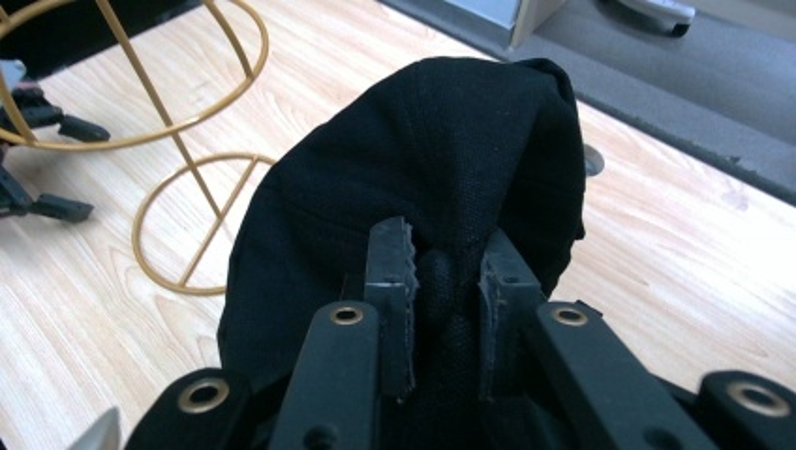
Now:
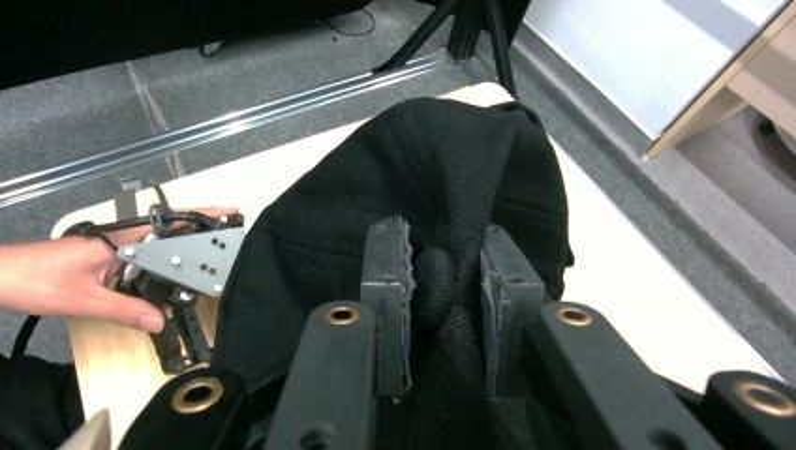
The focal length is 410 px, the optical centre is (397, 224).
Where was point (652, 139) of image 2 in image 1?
[508, 29]
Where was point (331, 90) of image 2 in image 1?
hidden
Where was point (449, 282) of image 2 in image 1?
moved
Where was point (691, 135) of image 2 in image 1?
[544, 19]
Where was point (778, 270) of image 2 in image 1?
[645, 104]
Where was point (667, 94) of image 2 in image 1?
out of view
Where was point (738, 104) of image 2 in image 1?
out of view
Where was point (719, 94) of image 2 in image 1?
out of view
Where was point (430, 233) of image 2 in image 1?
moved
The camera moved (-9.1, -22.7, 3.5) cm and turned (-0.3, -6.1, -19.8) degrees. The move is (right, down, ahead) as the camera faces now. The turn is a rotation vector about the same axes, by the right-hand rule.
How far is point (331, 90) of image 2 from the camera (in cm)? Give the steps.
Match in image 1: hidden, so can't triangulate
Estimated depth: about 142.6 cm
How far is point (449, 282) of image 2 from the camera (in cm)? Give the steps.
Match in image 1: it moved, so can't triangulate
Estimated depth: about 9.2 cm
